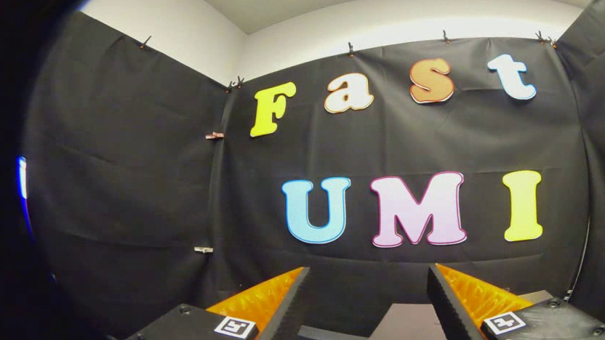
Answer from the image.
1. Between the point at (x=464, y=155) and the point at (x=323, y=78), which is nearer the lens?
the point at (x=464, y=155)
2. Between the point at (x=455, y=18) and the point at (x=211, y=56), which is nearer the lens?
the point at (x=455, y=18)
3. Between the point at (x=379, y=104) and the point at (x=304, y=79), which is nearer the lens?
the point at (x=379, y=104)
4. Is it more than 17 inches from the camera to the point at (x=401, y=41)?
yep
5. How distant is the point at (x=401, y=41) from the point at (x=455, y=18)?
roughly 36.0 inches
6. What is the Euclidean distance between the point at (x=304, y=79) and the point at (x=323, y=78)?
roughly 4.6 inches
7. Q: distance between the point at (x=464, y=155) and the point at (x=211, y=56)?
roughly 87.2 inches
